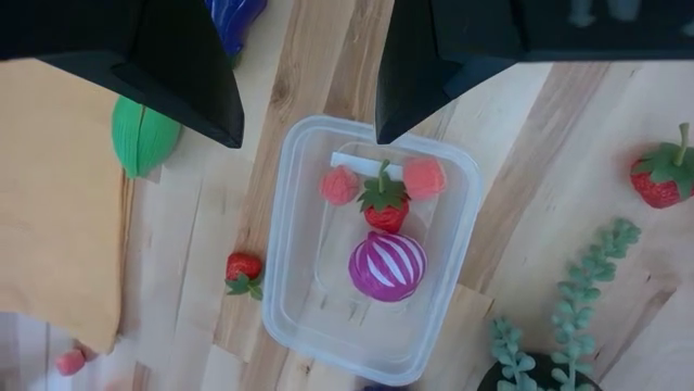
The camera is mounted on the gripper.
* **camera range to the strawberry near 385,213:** 0.233 m.
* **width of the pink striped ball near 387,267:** 0.048 m.
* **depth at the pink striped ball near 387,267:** 0.224 m.
